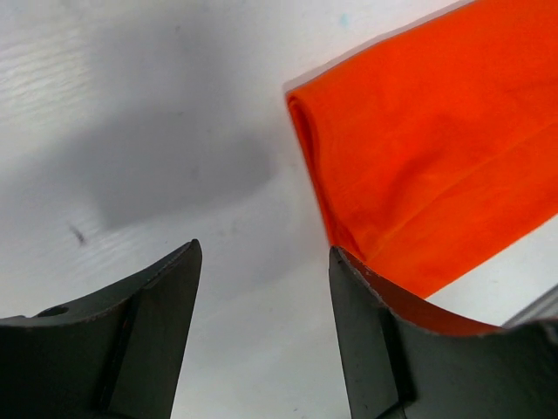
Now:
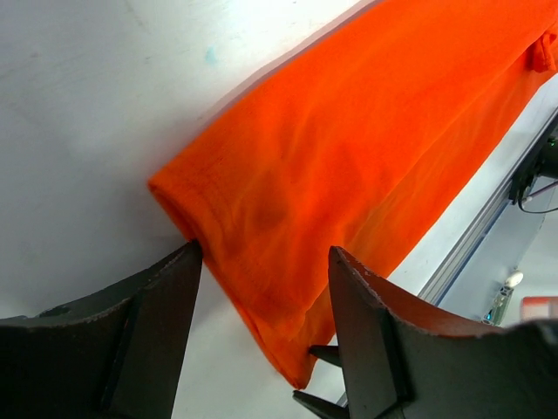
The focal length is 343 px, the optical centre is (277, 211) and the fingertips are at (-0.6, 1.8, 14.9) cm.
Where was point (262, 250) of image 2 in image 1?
[356, 180]
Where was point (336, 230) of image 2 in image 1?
[421, 181]
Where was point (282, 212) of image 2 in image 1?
[377, 153]
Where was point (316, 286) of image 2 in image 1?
[395, 221]
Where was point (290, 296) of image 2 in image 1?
[374, 223]
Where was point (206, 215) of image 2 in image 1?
[324, 128]
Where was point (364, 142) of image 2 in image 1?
[458, 116]
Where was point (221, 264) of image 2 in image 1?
[323, 174]
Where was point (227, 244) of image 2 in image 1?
[330, 163]
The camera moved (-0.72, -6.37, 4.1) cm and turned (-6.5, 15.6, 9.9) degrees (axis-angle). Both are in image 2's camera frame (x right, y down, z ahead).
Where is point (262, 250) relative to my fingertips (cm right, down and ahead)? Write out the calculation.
Same point in image 1: (356, 180)
Lens distortion: small
Without the rotation = (356, 180) rotated by (6.5, -15.6, -9.9) degrees = (252, 136)
Shift in y = 136 − 250 = -114 px
Pixels from centre = 136 − 211 = -75 px
Depth = (focal length × move down − pixels from centre × move ahead) / shift = (343 × (-6.37) − (-75) × 4.1) / (-114) = (-2184.91 − (-307.5)) / (-114) = -1877.41 / (-114) = 16.5 cm
Right of the camera = (x − centre x) × depth / focal length = (262 − 277) × 16.5 / 343 = -0.7 cm
Down from the camera = (y − centre y) × depth / focal length = (250 − 211) × 16.5 / 343 = 1.9 cm
From the fingertips = (right, down, depth) − fingertips = (-0.7, 1.9, 16.5) − (-0.6, 1.8, 14.9) = (-0.1, 0.1, 1.6) cm
Between the fingers? maybe
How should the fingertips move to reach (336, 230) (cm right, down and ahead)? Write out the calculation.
Same point in image 1: (421, 181)
Lens distortion: small
Without the rotation = (421, 181) rotated by (6.5, -15.6, -9.9) degrees = (312, 129)
Shift in y = 129 − 230 = -101 px
Pixels from centre = 129 − 211 = -82 px
Depth = (focal length × move down − pixels from centre × move ahead) / shift = (343 × (-6.37) − (-82) × 4.1) / (-101) = (-2184.91 − (-336.2)) / (-101) = -1848.71 / (-101) = 18.3 cm
Right of the camera = (x − centre x) × depth / focal length = (336 − 277) × 18.3 / 343 = 3.1 cm
Down from the camera = (y − centre y) × depth / focal length = (230 − 211) × 18.3 / 343 = 1.0 cm
From the fingertips = (right, down, depth) − fingertips = (3.1, 1.0, 18.3) − (-0.6, 1.8, 14.9) = (3.7, -0.8, 3.4) cm
Between the fingers? no
